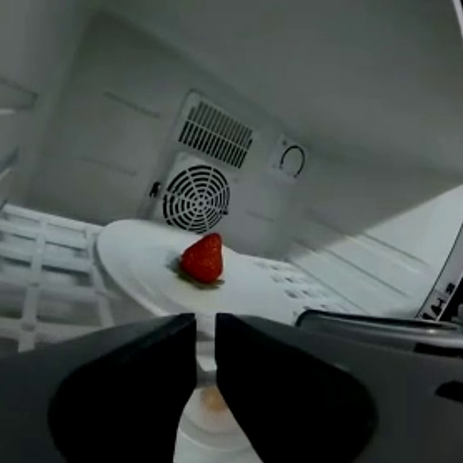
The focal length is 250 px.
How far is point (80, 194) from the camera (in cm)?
21.5
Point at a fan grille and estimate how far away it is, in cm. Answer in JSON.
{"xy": [195, 197], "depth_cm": 26.4}
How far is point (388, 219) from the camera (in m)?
0.255
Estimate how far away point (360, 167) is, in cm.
29.7
